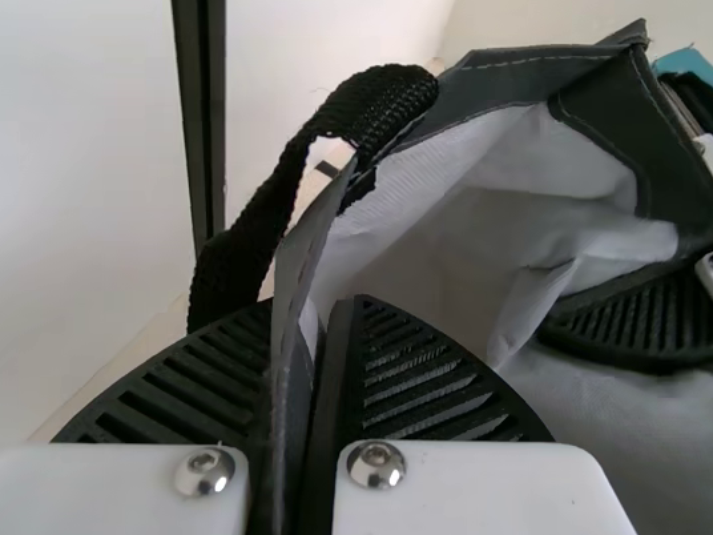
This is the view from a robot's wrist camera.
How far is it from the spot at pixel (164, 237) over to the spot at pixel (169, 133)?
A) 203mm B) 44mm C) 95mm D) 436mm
C
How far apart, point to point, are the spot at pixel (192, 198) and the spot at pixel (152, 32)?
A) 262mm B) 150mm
B
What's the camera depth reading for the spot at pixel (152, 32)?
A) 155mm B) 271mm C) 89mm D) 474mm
B
